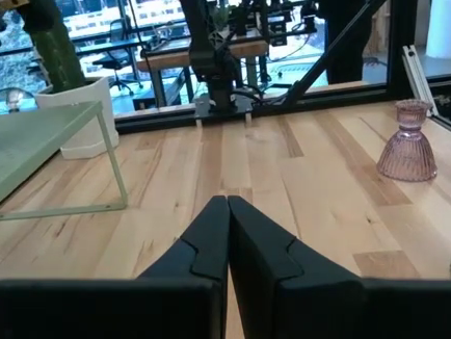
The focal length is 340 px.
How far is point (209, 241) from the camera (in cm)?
7.2
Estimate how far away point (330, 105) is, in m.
0.72
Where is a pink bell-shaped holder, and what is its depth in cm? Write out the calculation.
Position in the image: (406, 163)
Edge pixels: (407, 100), (407, 181)
Span in pixels = 181 - 100 = 81 px
Real span: about 10.4 cm
Distance = focal length * real span / span in pixels = 340 * 10.4 / 81 = 43.7 cm
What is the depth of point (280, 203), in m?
0.43
